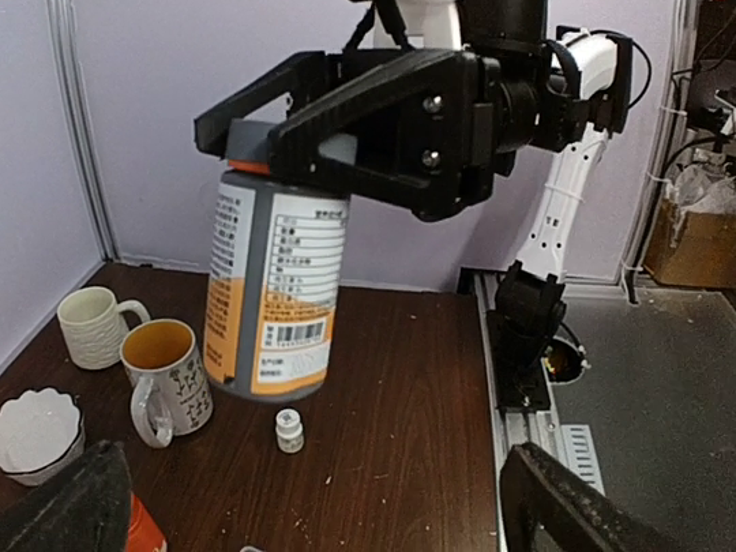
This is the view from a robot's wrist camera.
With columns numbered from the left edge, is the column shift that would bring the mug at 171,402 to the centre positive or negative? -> positive
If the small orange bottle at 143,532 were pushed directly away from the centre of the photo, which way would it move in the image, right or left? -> left
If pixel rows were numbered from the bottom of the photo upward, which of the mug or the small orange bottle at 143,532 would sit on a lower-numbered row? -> the small orange bottle
